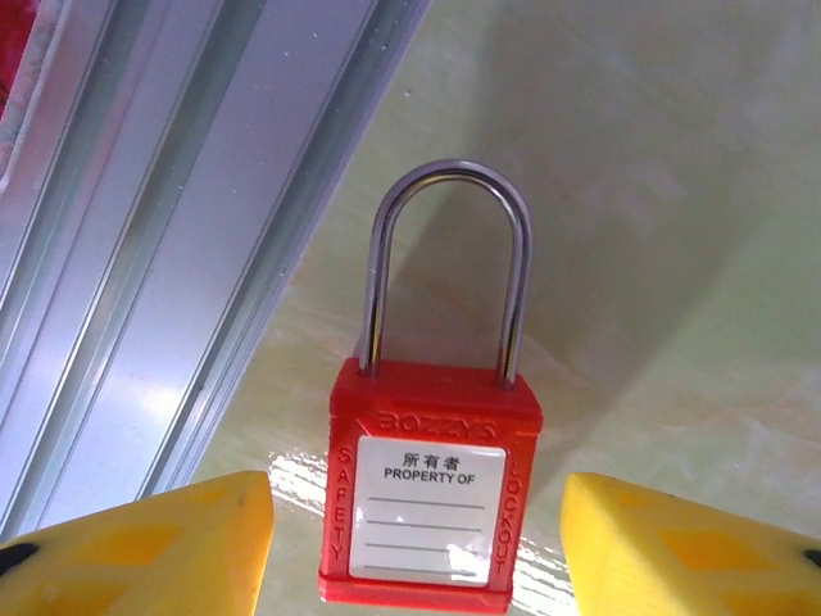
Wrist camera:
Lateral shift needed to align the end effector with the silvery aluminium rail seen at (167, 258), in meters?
Close to 0.060 meters to the left.

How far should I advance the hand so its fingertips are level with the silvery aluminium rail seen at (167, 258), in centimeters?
4.0 centimeters more.

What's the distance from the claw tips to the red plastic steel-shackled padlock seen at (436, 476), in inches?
0.2 inches away.

